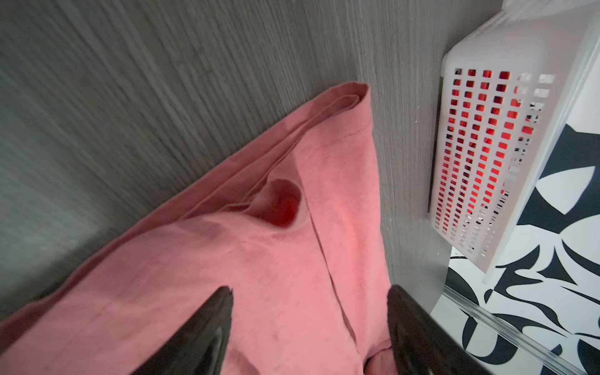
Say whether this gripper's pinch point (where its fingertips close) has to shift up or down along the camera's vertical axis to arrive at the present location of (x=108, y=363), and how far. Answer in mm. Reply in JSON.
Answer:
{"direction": "down", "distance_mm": 31}

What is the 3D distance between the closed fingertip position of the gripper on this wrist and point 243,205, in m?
0.059

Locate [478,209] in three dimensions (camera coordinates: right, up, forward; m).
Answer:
(0.222, -0.036, 0.272)

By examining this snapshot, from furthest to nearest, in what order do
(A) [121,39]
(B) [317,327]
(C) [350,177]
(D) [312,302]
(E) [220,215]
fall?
1. (B) [317,327]
2. (D) [312,302]
3. (C) [350,177]
4. (E) [220,215]
5. (A) [121,39]

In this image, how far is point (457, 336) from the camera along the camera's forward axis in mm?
759

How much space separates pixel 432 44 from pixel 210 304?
10.74 inches

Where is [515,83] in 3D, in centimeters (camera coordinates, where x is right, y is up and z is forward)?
(18.0, 7.8, 18.2)

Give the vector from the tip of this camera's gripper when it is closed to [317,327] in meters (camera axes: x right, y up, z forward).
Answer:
(0.011, -0.090, 0.119)

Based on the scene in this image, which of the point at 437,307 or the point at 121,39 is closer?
the point at 121,39

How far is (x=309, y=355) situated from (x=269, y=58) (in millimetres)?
261

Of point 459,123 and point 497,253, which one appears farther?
point 497,253

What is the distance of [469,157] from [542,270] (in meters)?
0.549

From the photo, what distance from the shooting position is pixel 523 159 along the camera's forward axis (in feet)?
0.653

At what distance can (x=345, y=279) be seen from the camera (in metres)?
0.223

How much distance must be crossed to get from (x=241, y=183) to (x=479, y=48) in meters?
0.246

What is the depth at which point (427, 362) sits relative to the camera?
0.065 metres

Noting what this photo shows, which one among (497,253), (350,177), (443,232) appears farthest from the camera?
(443,232)

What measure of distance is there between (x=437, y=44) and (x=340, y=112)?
17.1cm

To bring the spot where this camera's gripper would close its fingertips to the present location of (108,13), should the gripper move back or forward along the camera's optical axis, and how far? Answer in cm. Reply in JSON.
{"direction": "back", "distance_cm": 2.2}

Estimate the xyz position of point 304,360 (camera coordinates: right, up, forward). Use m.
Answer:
(-0.004, -0.176, 0.218)

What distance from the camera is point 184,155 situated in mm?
101

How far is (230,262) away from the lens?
128 millimetres

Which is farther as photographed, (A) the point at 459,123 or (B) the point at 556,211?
(B) the point at 556,211

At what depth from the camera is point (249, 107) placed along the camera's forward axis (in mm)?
114

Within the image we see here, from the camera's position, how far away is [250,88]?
0.111m

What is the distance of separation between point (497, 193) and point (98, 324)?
34.4cm

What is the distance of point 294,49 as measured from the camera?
0.395 feet
